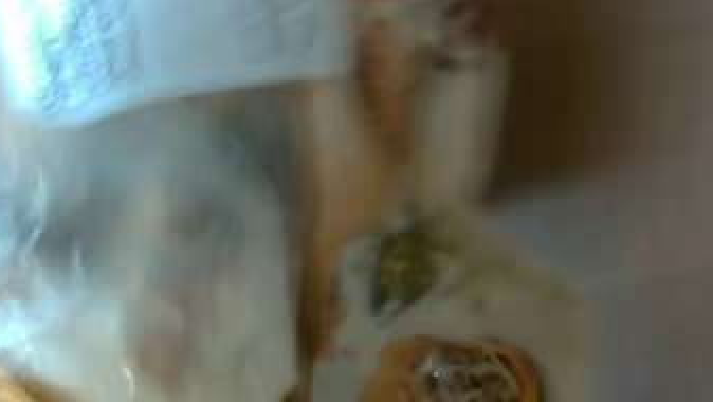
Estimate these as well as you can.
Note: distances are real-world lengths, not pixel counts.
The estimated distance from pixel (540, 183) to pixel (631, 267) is 2.2 centimetres.
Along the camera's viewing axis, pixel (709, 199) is 11.7 centimetres out.
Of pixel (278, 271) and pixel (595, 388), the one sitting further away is pixel (595, 388).
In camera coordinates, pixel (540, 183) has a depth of 11.9 centimetres.
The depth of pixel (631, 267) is 12.3 centimetres.
